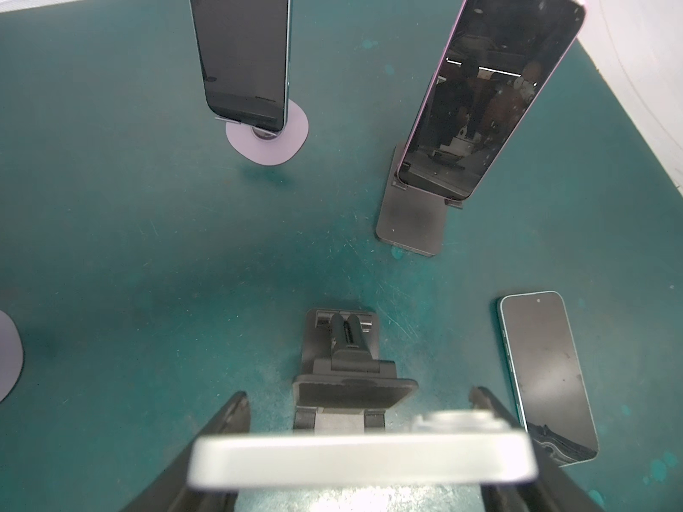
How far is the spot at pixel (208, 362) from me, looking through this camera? Approx. 0.261 m.
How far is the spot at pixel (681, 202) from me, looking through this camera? Approx. 0.341 m.
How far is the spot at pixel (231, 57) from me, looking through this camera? Approx. 0.222 m.
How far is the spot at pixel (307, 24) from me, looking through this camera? Approx. 0.356 m.
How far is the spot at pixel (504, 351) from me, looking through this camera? Approx. 0.284 m.
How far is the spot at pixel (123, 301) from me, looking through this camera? Approx. 0.267 m.
